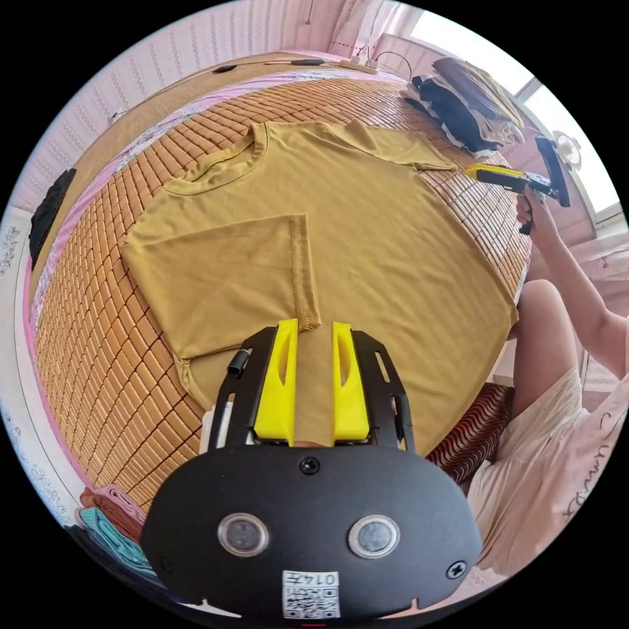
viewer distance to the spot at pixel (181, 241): 18.9 cm
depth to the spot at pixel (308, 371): 19.3 cm
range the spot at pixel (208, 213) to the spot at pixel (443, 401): 41.0 cm
